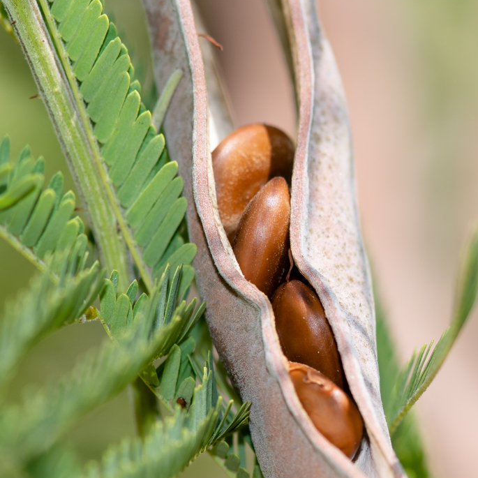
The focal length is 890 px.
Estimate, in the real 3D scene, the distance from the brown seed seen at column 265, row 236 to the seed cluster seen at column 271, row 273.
About 2 mm.
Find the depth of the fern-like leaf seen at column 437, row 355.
About 51 mm.
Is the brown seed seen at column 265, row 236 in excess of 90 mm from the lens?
No.
